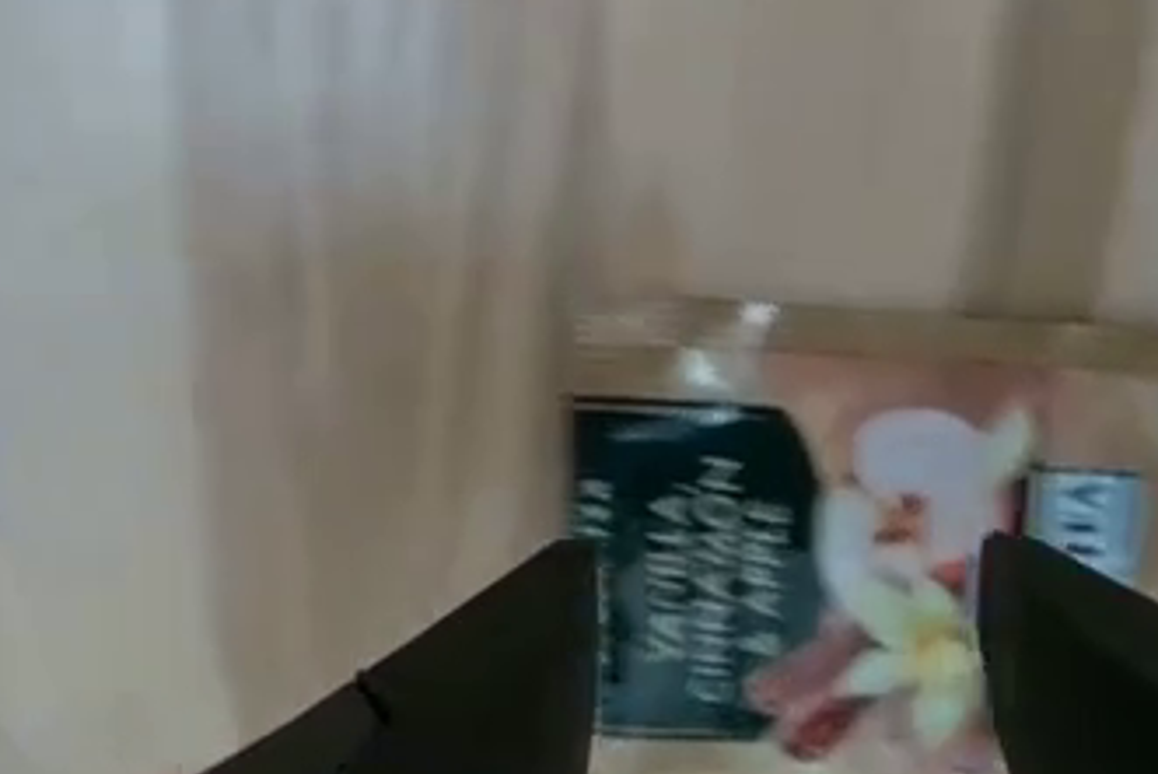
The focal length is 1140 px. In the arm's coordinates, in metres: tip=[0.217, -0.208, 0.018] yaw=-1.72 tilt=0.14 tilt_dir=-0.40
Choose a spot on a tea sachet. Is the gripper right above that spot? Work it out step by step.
Tea sachet: pixel (855, 597)
Spot straight below the gripper: (769, 504)
Error right in the image ≈ 0.011 m
Error up in the image ≈ -0.013 m
Image right, in the arm's axes = (cos(yaw), sin(yaw)) = (cos(-1.72), sin(-1.72)) = (-0.149, -0.989)
Image up, in the arm's axes = (-sin(yaw), cos(yaw)) = (0.989, -0.149)
Move = error right · image right + error up · image up = 0.011 · (-0.149, -0.989) + (-0.013) · (0.989, -0.149) = (-0.014, -0.009) m
New position = tip + move = (0.217, -0.208) + (-0.014, -0.009) = (0.203, -0.217) m
Length of the move = √((-0.014)² + (-0.009)²) = 0.017 m
Lined up (within 0.02 m)? 0.017 < 0.02, so yes
